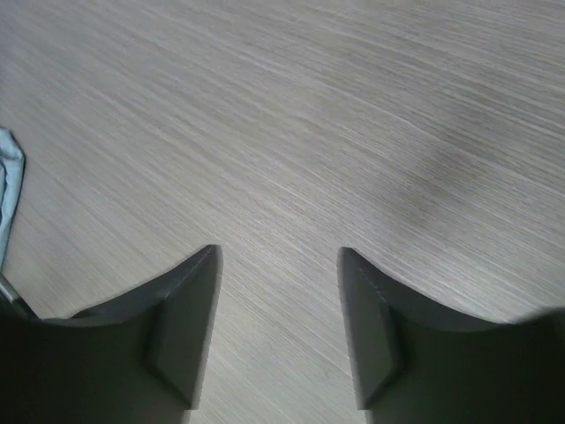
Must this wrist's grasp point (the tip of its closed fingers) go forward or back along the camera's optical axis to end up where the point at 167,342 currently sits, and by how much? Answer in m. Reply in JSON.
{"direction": "back", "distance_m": 0.066}

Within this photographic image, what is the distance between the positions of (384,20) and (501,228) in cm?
18.1

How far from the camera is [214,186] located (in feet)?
1.187

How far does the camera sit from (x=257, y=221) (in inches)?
13.45

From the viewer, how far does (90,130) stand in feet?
1.457

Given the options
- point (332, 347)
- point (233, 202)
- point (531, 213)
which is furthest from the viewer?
point (233, 202)

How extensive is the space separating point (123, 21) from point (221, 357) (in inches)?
15.76

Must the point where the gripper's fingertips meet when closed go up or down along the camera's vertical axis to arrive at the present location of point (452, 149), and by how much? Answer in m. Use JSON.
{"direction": "up", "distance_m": 0.064}

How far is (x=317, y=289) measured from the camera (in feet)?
1.049

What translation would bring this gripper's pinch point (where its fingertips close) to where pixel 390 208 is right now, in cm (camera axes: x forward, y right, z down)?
(13.3, 9.0, -2.0)

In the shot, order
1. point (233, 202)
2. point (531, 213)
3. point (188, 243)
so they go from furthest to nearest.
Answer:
point (188, 243), point (233, 202), point (531, 213)

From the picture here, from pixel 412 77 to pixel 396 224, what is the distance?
0.115 meters

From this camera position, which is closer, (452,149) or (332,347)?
(452,149)

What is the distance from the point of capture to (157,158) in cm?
39.5

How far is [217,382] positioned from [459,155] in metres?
0.339

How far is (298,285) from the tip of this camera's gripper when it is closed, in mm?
187

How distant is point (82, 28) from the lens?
43.2cm

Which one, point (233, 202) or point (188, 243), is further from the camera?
point (188, 243)

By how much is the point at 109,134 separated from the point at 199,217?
17.2 cm

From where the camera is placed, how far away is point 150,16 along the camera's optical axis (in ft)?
1.240

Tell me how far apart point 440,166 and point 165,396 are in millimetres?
245

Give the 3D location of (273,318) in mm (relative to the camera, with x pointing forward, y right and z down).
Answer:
(345, -11, 107)

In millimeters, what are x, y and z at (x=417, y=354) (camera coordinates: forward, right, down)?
(62, 24, 26)

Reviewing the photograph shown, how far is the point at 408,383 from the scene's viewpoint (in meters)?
0.067

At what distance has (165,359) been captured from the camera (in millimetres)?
83

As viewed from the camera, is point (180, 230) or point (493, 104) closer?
point (493, 104)

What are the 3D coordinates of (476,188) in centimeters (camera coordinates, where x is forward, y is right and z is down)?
(25.2, 14.1, -1.7)
